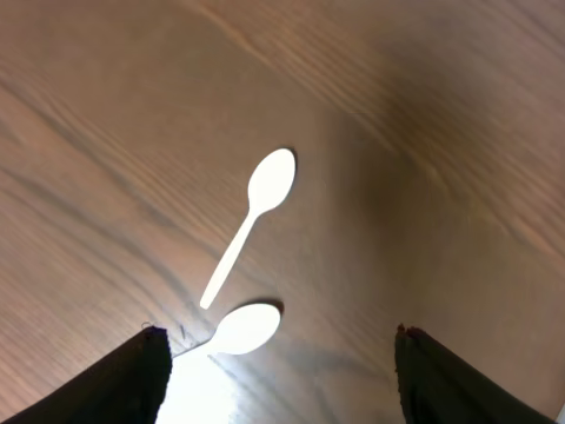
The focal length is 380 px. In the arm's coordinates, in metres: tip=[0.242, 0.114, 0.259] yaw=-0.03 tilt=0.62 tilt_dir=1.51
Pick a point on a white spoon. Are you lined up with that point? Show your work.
White spoon: pixel (271, 180)
Going straight down, the gripper lands at: (270, 295)
Offset right in the picture ~ -0.001 m
Offset up in the picture ~ 0.109 m
Picture right, in the arm's axes = (cos(yaw), sin(yaw)) = (cos(-0.03), sin(-0.03)) = (1.000, -0.030)
Picture up, in the arm's axes = (-sin(yaw), cos(yaw)) = (0.030, 1.000)
Move = offset right * picture right + offset up * picture up = -0.001 * (1.000, -0.030) + 0.109 * (0.030, 1.000) = (0.002, 0.109) m
Target = tip + move = (0.242, 0.114) + (0.002, 0.109) = (0.244, 0.223) m
Distance to move = sqrt(0.002**2 + 0.109**2) = 0.109 m
Lined up (within 0.02 m)? 0.109 >= 0.02, so no
